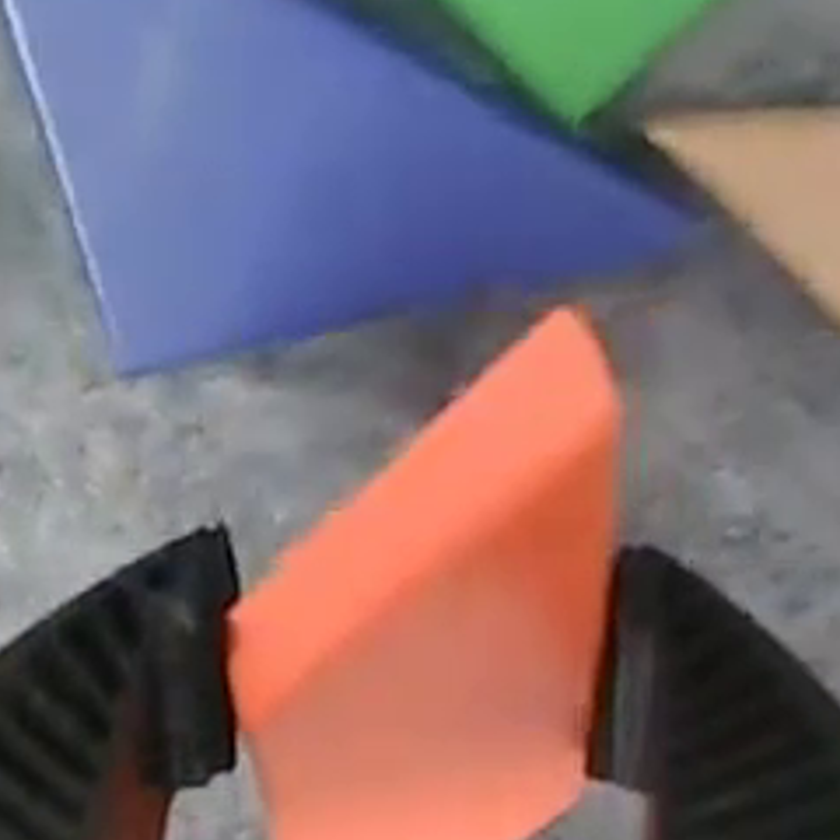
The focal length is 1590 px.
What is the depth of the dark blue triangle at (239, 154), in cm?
12.7
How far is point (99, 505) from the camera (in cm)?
13.9
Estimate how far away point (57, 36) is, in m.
0.118
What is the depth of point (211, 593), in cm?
11.3
